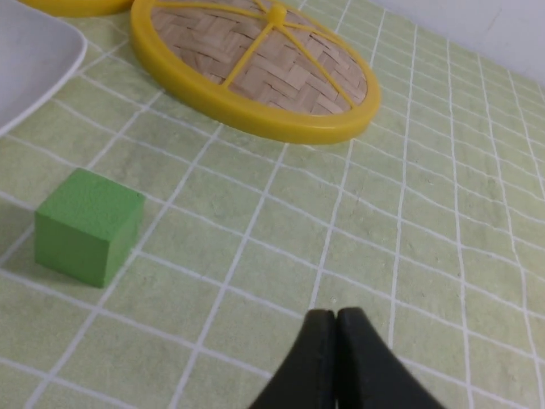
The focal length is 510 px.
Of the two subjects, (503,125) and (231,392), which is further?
(503,125)

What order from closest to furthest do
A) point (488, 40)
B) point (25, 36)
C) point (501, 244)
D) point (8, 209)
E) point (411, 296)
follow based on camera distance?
point (8, 209) → point (411, 296) → point (25, 36) → point (501, 244) → point (488, 40)

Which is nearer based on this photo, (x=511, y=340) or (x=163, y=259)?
(x=163, y=259)

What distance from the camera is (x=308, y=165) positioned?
377 mm

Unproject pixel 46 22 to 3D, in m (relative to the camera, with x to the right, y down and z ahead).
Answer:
(-0.147, -0.119, 0.354)

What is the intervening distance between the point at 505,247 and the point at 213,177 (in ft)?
0.76

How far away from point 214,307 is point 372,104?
262 mm

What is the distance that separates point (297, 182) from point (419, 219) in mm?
98

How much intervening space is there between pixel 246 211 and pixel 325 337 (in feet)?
0.74

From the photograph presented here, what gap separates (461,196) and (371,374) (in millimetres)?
370

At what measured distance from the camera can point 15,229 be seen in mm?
258

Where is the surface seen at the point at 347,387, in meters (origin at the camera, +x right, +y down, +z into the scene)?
(0.013, 0.033, 0.091)

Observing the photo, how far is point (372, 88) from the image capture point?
47.4 cm

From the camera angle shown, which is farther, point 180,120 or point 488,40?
point 488,40

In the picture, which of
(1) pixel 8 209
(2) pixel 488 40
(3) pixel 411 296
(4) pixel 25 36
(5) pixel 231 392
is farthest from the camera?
(2) pixel 488 40

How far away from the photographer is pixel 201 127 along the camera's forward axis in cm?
36.6

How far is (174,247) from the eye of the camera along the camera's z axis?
0.28 meters

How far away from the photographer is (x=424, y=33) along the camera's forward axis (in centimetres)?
69.7

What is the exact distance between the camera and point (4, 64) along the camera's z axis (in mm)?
334

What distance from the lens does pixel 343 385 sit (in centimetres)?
9.5

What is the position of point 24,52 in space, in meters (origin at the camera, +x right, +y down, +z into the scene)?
(-0.157, -0.096, 0.344)

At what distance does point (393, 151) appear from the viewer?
43.8 centimetres
